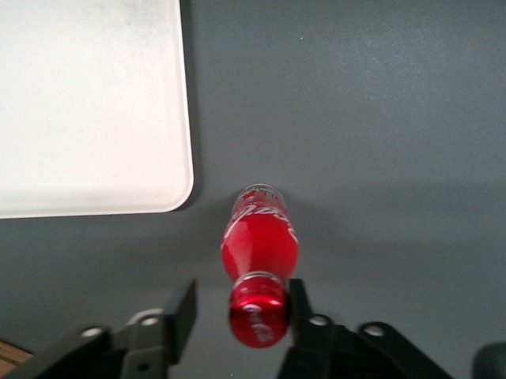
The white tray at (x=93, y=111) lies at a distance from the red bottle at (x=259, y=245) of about 22 centimeters.
